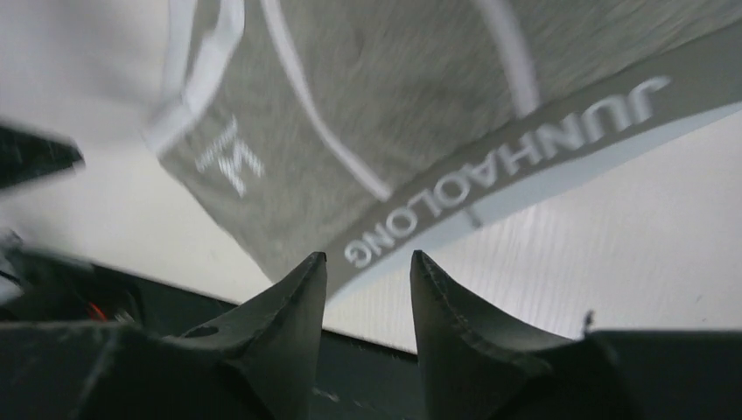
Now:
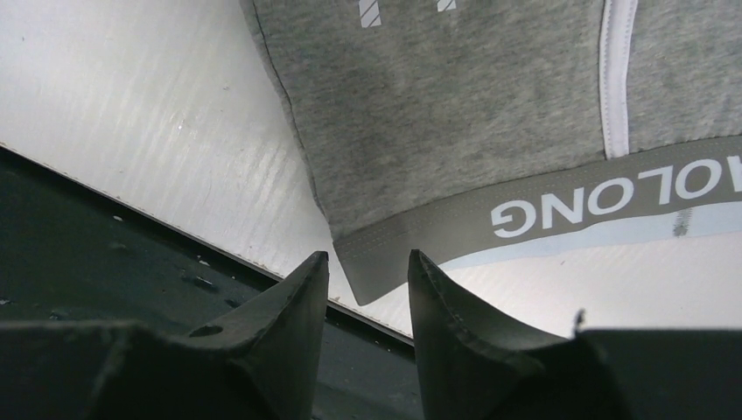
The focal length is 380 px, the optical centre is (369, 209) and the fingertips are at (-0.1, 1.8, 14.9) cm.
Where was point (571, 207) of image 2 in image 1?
[385, 236]
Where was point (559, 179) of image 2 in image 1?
[365, 223]
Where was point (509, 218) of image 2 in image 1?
[356, 255]
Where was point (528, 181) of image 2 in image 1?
[350, 230]
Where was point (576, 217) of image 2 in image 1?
[392, 241]
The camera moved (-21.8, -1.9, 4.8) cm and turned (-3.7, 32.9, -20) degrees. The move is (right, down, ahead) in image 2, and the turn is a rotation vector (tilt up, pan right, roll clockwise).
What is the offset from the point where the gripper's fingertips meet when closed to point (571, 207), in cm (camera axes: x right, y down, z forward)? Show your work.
In image 1: (385, 236)
Lens distortion: small
Without the rotation = (385, 236) rotated by (3.7, -32.9, 20) degrees = (143, 175)
Shift in x = 143 - 571 = -428 px
Pixels from centre = 143 - 369 = -226 px
Depth = (focal length · move right - pixels from centre · move ahead) / shift = (380 · (-21.8) - (-226) · 4.8) / (-428) = (-8284 - (-1084.8)) / (-428) = -7199.2 / (-428) = 16.8 cm
Right of the camera = (x - centre x) · depth / focal length = (571 - 369) · 16.8 / 380 = 8.9 cm
Down from the camera = (y - centre y) · depth / focal length = (207 - 209) · 16.8 / 380 = -0.1 cm
Offset = (right, down, depth) - fingertips = (8.9, -0.1, 16.8) - (-0.1, 1.8, 14.9) = (9.0, -1.9, 1.9) cm
Would the fingertips close on that exact spot? no
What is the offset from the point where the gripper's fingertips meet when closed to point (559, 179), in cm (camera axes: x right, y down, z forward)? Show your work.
In image 1: (365, 223)
Lens distortion: small
Without the rotation = (365, 223) rotated by (3.7, -32.9, 20) degrees = (122, 152)
Shift in x = 122 - 559 = -437 px
Pixels from centre = 122 - 369 = -247 px
Depth = (focal length · move right - pixels from centre · move ahead) / shift = (380 · (-21.8) - (-247) · 4.8) / (-437) = (-8284 - (-1185.6)) / (-437) = -7098.4 / (-437) = 16.2 cm
Right of the camera = (x - centre x) · depth / focal length = (559 - 369) · 16.2 / 380 = 8.1 cm
Down from the camera = (y - centre y) · depth / focal length = (179 - 209) · 16.2 / 380 = -1.3 cm
Offset = (right, down, depth) - fingertips = (8.1, -1.3, 16.2) - (-0.1, 1.8, 14.9) = (8.2, -3.1, 1.3) cm
Would the fingertips close on that exact spot? no
